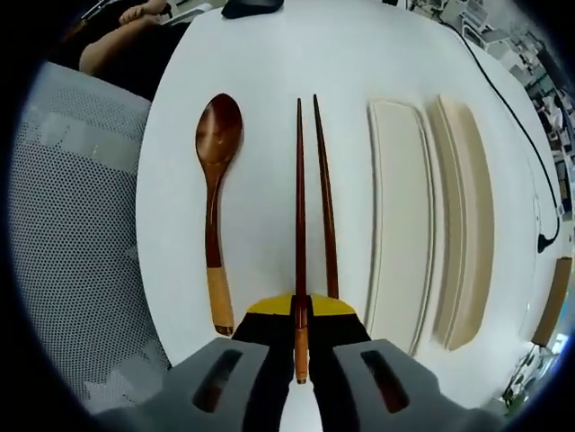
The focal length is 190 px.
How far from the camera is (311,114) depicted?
13.5 centimetres

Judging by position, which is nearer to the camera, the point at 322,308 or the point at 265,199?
the point at 322,308

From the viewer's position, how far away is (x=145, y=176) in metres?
0.133

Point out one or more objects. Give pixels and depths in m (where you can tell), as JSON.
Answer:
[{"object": "cutlery case", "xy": [401, 207], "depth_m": 0.125}, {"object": "mouse", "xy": [251, 8]}, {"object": "mesh chair", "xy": [72, 234]}, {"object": "wooden spoon", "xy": [216, 180], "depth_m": 0.123}]

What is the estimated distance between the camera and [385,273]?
0.120 m

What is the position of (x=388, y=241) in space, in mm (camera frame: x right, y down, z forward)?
(65, 22, 122)

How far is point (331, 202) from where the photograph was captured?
0.126 meters

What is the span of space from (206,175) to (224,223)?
37 millimetres

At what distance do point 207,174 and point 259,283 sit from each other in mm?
84

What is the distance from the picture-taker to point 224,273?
119mm

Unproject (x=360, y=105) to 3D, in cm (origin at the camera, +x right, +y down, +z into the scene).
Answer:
(5.4, -8.8, 13.6)

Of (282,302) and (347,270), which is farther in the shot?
(347,270)

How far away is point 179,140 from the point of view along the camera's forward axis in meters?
0.136

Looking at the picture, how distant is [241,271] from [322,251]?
5.7 cm

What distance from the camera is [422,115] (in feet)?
0.440

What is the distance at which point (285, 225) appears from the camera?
126 millimetres

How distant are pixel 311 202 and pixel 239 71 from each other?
0.148 meters
